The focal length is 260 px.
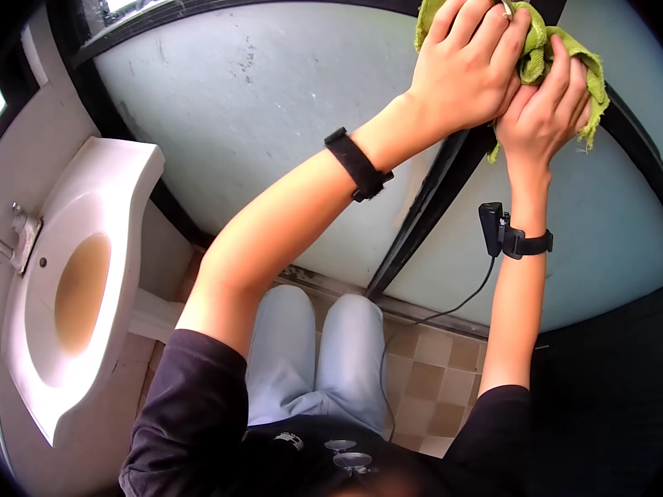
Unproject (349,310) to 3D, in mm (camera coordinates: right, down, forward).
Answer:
(46, 160, 641)

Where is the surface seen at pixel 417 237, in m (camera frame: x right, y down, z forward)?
(0.152, -0.021, 0.435)

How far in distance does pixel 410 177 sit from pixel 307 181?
0.221 meters

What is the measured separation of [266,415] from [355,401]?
20.7 cm

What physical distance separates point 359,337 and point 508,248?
0.433 m

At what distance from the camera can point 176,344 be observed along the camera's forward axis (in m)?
0.184

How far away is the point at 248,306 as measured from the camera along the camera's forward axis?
0.753ft

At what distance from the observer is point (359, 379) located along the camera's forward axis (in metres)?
0.539

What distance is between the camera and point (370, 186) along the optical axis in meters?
0.216

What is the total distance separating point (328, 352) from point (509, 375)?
458mm

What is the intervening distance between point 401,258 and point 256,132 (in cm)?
38.1

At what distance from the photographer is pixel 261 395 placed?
47.5 centimetres

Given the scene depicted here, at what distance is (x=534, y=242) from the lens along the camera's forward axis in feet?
0.711

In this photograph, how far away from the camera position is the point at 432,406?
0.817 metres

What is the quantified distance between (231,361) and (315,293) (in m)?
0.748

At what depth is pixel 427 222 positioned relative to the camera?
387 mm

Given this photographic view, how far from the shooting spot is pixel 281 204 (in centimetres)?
22.2

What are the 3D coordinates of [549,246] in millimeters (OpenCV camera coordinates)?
(247, -5, 209)
